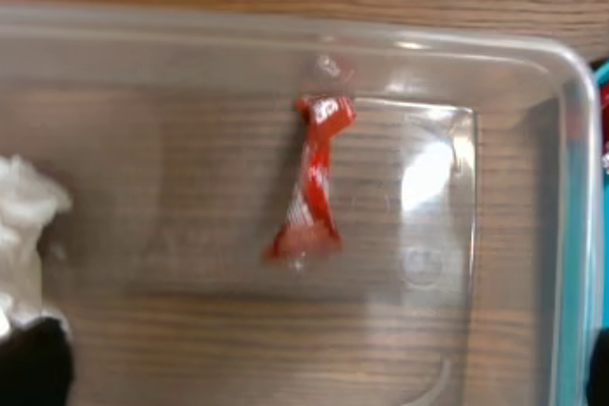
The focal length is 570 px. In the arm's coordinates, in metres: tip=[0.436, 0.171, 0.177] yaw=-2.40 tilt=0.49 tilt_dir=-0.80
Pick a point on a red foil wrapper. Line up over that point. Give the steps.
Red foil wrapper: at (307, 239)
Where the gripper would land: (332, 229)
Offset right in the picture ~ -0.012 m
Offset up in the picture ~ -0.005 m
Picture right, in the arm's axes = (cos(yaw), sin(yaw)) = (cos(-2.40), sin(-2.40)) = (-0.737, -0.675)
Picture up, in the arm's axes = (-sin(yaw), cos(yaw)) = (0.675, -0.737)
Move = offset right * picture right + offset up * picture up = -0.012 * (-0.737, -0.675) + (-0.005) * (0.675, -0.737) = (0.005, 0.012) m
New position = tip + move = (0.436, 0.171) + (0.005, 0.012) = (0.441, 0.183) m
Length of the move = sqrt(0.005**2 + 0.012**2) = 0.013 m
Lined up before the move (within 0.02 m)? 0.013 < 0.02, so yes
